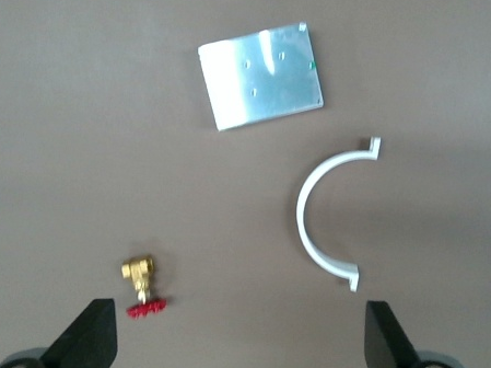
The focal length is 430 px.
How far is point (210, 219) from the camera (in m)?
0.564
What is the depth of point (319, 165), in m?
0.553
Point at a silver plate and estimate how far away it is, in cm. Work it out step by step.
Position in the image: (261, 77)
Opposite edges: (208, 88), (315, 63)
Apparent size = √((315 - 208)² + (88 - 63)²) = 110 px
Physical size ≈ 13.0 cm
Depth = focal length · physical size / apparent size = 430 · 13.0 / 110 = 50.8 cm
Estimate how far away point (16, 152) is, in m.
0.550
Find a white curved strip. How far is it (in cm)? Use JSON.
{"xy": [342, 268], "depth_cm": 55.3}
